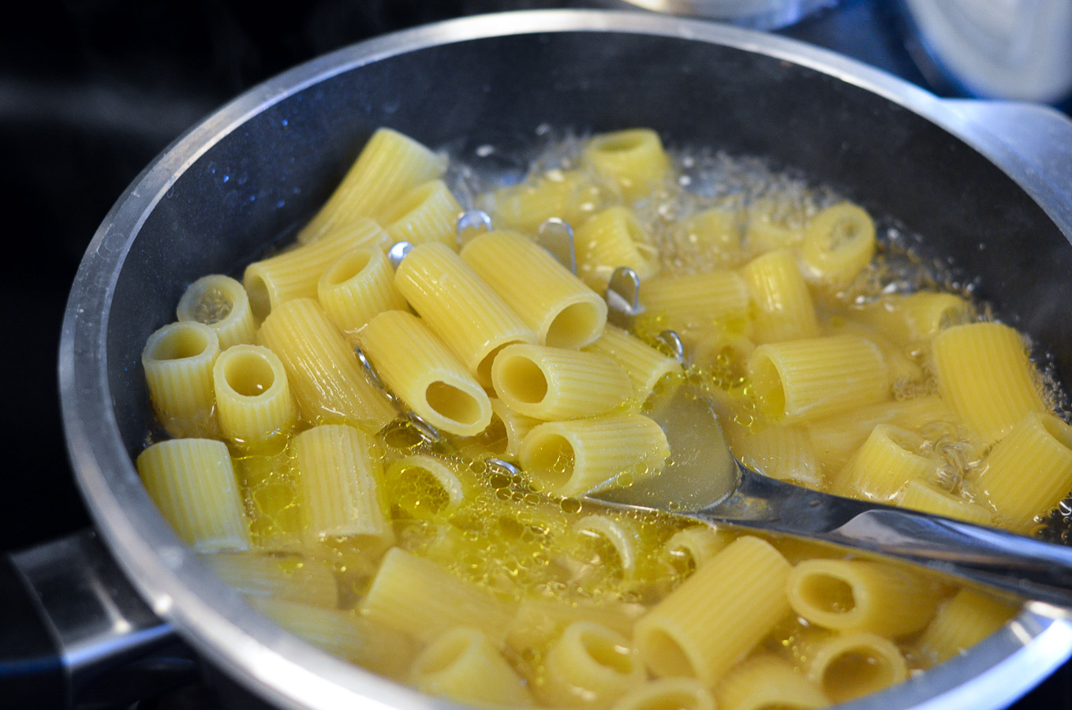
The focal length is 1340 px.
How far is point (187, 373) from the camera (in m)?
0.34
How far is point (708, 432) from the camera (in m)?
0.35
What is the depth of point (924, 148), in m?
0.39
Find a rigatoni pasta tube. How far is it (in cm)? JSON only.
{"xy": [716, 612], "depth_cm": 29.9}
